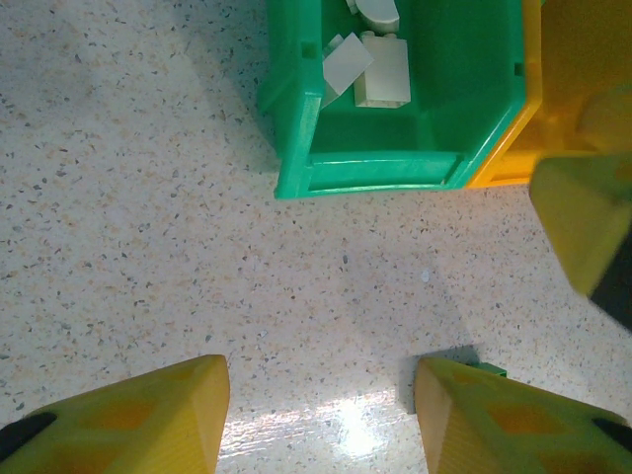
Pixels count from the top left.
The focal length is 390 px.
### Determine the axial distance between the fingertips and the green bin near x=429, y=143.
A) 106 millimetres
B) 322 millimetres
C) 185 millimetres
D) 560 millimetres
C

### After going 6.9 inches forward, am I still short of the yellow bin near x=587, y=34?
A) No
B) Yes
B

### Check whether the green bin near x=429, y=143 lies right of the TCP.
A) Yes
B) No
A

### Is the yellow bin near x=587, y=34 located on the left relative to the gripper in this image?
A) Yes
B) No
B

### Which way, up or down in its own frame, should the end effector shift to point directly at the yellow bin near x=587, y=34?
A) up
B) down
A

